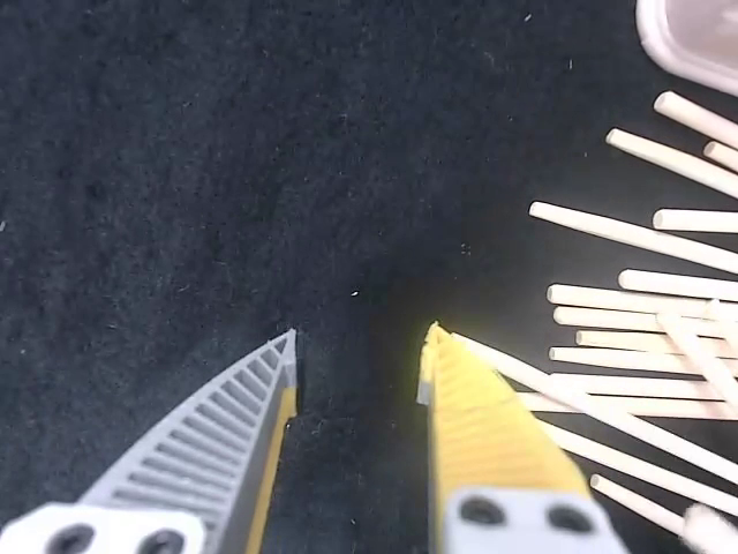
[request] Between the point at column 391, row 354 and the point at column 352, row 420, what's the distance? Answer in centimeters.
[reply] 2.3 cm.
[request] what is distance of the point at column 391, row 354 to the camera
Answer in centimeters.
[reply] 15.5 cm.
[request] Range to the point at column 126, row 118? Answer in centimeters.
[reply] 14.5 cm.
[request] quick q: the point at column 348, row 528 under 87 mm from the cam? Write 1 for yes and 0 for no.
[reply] 0
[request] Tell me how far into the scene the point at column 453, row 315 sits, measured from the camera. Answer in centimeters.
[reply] 15.5 cm.
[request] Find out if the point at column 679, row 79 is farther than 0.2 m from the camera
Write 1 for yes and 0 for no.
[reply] 0
